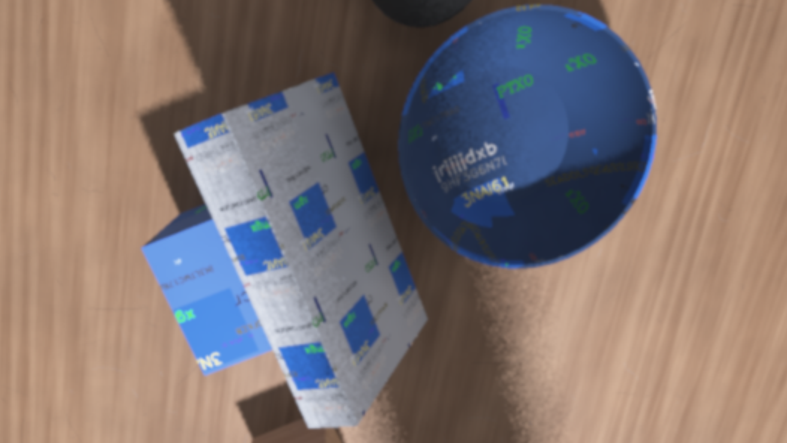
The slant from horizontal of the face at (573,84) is 48 degrees.
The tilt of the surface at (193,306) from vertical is 90 degrees.
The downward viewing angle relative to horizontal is 76 degrees.
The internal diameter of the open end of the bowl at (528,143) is 119 mm.
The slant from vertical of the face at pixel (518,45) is 39 degrees.
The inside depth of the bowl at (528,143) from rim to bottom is 43 mm.
